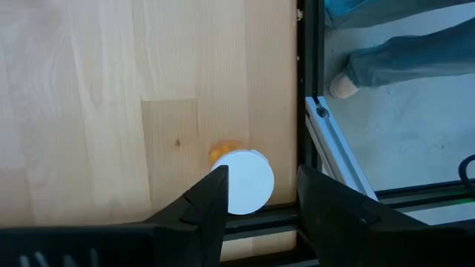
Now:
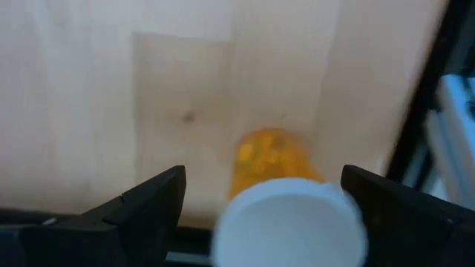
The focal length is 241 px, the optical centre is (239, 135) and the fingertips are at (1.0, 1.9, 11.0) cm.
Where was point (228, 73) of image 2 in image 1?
[197, 115]
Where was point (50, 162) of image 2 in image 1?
[89, 189]
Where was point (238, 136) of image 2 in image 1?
[208, 148]
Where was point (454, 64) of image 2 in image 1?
[308, 91]
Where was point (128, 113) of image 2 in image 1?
[140, 148]
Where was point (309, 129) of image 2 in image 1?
[246, 136]
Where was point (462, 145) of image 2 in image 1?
[318, 129]
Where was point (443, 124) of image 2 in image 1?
[310, 121]
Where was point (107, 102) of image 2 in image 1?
[127, 145]
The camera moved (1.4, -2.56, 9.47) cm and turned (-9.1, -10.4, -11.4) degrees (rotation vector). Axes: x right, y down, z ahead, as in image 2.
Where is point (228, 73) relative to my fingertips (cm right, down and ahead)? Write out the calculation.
Match in image 1: (197, 115)
Lens distortion: small
Without the rotation = (197, 115) rotated by (9.1, 10.4, 11.4) degrees = (249, 73)
Parallax in x = 249 − 228 = 21 px
Pixels from centre = 249 − 239 = 10 px
Depth = (focal length × move right − pixels from centre × move ahead) / parallax = (241 × 1.4 − 10 × 9.47) / 21 = (337.4 − 94.7) / 21 = 242.7 / 21 = 11.6 cm
Right of the camera = (x − centre x) × depth / focal length = (228 − 239) × 11.6 / 241 = -0.5 cm
Down from the camera = (y − centre y) × depth / focal length = (73 − 135) × 11.6 / 241 = -3.0 cm
From the fingertips = (right, down, depth) − fingertips = (-0.5, -3.0, 11.6) − (1.0, 1.9, 11.0) = (-1.5, -4.9, 0.6) cm
Would the fingertips close on that exact spot? no
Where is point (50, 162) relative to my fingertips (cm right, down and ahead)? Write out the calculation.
Match in image 1: (89, 189)
Lens distortion: small
Without the rotation = (89, 189) rotated by (9.1, 10.4, 11.4) degrees = (142, 124)
Parallax in x = 142 − 50 = 92 px
Pixels from centre = 142 − 239 = -97 px
Depth = (focal length × move right − pixels from centre × move ahead) / parallax = (241 × 1.4 − (-97) × 9.47) / 92 = (337.4 − (-918.59)) / 92 = 1255.99 / 92 = 13.7 cm
Right of the camera ≈ -10.9 cm
Down from the camera ≈ 1.6 cm
From the fingertips = (right, down, depth) − fingertips = (-10.9, 1.6, 13.7) − (1.0, 1.9, 11.0) = (-11.9, -0.3, 2.7) cm
Would the fingertips close on that exact spot? no
